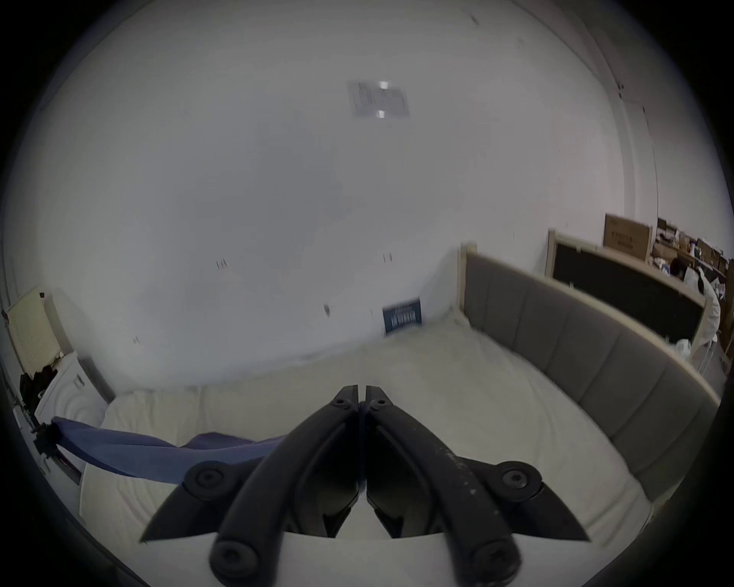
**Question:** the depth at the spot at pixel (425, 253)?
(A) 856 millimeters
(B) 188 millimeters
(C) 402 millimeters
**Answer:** A

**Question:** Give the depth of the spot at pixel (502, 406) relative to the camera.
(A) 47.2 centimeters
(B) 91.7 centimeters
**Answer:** A

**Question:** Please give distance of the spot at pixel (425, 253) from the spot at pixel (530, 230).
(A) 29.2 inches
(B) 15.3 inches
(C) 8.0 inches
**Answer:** A

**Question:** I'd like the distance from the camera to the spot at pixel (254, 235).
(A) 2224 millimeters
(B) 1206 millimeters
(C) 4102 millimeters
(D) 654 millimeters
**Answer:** D

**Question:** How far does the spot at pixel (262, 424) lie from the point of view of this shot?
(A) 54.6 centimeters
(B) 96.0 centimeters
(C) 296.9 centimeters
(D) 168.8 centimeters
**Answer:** A

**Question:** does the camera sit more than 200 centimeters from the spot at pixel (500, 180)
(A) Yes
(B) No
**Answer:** B

